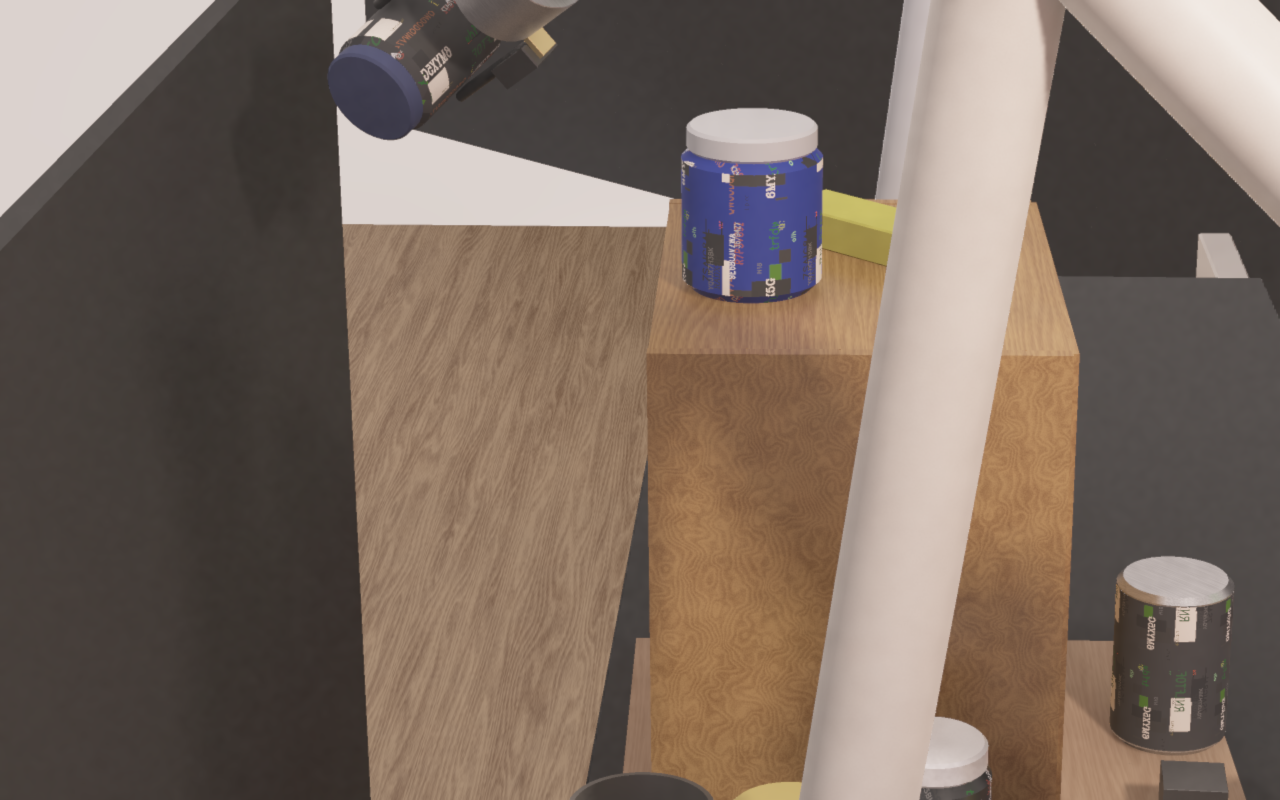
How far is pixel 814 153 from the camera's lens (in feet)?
5.55

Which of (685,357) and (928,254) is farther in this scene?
(685,357)

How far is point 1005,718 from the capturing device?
1.68 meters

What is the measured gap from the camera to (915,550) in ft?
4.31

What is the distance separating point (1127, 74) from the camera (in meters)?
5.50

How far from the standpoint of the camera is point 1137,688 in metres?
1.82

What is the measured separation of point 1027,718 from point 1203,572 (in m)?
0.22

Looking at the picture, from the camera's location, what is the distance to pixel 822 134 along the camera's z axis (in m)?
6.12

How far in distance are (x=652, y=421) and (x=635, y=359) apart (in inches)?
150.85

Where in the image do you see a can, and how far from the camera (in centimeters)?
(1171, 655), 180.3 centimeters

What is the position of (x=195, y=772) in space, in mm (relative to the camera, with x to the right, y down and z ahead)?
(-343, 288, 2213)

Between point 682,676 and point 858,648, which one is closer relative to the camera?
point 858,648

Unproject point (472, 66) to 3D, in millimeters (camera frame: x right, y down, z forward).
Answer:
(-124, -247, 2122)

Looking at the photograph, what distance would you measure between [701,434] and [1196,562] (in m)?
0.40

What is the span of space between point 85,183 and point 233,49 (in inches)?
18.57

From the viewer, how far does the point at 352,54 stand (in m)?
2.07

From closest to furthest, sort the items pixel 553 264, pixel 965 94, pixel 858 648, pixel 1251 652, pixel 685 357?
1. pixel 965 94
2. pixel 858 648
3. pixel 685 357
4. pixel 1251 652
5. pixel 553 264

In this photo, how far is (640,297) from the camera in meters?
5.82
